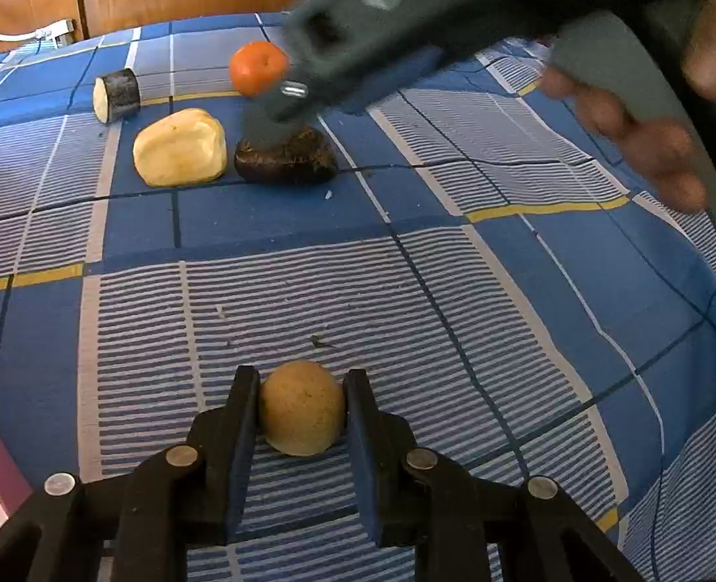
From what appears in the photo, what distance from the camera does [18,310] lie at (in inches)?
4.62

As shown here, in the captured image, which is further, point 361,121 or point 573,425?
point 361,121

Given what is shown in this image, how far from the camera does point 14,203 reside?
151mm

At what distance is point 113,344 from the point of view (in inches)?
4.77

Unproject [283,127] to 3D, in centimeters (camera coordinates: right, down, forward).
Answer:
(-2.4, -5.6, 12.8)

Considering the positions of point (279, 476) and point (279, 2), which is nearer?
point (279, 476)

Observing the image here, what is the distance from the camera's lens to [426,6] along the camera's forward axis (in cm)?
6.3

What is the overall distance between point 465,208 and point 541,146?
0.136 meters

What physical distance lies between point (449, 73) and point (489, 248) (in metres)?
0.242

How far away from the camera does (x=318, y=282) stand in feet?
0.516

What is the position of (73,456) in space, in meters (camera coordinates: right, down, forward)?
(-0.084, 0.053, 0.093)

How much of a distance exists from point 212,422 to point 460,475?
0.058 metres

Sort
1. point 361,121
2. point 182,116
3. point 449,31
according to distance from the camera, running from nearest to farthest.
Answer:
1. point 449,31
2. point 182,116
3. point 361,121

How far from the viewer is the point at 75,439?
97 mm

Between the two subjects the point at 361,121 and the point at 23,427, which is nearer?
the point at 23,427

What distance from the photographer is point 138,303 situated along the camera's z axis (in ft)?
0.439

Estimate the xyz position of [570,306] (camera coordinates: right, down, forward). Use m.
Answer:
(0.102, 0.008, 0.174)

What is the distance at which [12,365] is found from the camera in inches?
4.07

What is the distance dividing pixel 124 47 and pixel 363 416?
400 millimetres

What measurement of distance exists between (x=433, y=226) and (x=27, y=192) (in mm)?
216

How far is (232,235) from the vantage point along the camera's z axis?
0.166 meters

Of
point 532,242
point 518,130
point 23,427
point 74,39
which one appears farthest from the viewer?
point 74,39

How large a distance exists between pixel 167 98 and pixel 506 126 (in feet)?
0.851
